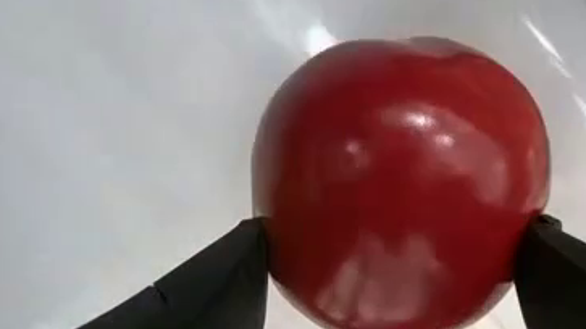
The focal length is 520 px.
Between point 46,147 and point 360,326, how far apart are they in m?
0.155

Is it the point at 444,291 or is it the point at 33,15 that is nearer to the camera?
the point at 444,291

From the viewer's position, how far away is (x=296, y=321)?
208mm

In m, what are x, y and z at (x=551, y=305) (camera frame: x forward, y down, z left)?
(0.086, 0.024, -0.044)

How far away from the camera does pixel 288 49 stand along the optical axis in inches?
7.19

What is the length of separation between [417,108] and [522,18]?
0.096 m

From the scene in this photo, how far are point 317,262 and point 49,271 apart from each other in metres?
0.161

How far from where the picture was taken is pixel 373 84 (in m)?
0.096

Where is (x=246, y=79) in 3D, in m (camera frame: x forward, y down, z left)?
(0.188, -0.029, 0.016)

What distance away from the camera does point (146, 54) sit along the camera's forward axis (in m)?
0.194

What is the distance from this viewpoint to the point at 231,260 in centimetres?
8.7

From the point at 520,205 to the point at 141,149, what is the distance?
0.476ft

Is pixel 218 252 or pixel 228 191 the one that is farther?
pixel 228 191

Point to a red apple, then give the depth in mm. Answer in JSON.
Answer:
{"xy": [399, 186], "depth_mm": 94}

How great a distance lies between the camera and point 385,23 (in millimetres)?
174

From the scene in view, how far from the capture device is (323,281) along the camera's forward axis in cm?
10.2

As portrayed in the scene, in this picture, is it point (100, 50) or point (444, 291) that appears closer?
point (444, 291)

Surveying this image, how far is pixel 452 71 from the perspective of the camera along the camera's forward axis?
0.319 ft
